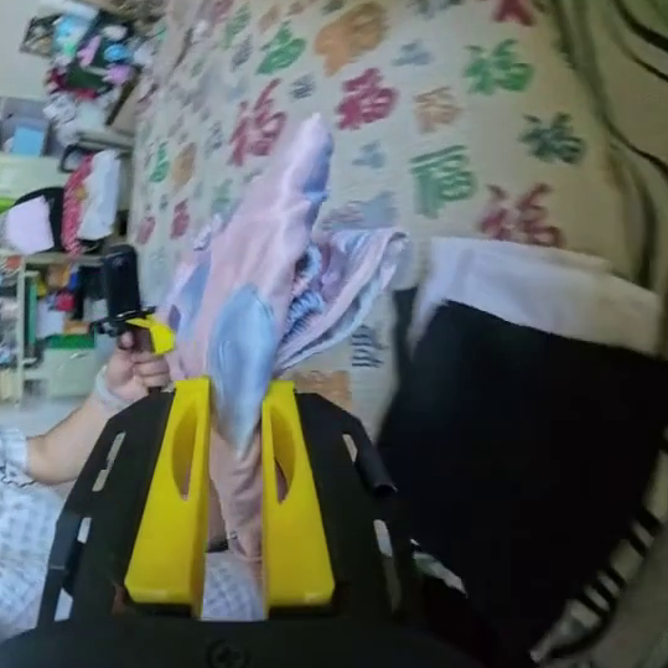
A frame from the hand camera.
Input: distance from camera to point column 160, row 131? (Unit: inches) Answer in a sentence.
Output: Looking through the camera, point column 160, row 131 is about 40.5 in away.
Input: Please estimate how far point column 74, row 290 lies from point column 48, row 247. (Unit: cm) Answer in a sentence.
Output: The 3D distance between point column 74, row 290 and point column 48, row 247 comes to 73.7 cm.
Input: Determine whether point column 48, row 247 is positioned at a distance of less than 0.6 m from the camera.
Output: no
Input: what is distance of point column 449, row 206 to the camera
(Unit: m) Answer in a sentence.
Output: Point column 449, row 206 has a depth from the camera of 0.419 m.
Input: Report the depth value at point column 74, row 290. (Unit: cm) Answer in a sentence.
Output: Point column 74, row 290 appears at a camera distance of 212.0 cm.
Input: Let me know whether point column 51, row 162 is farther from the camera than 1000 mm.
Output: yes
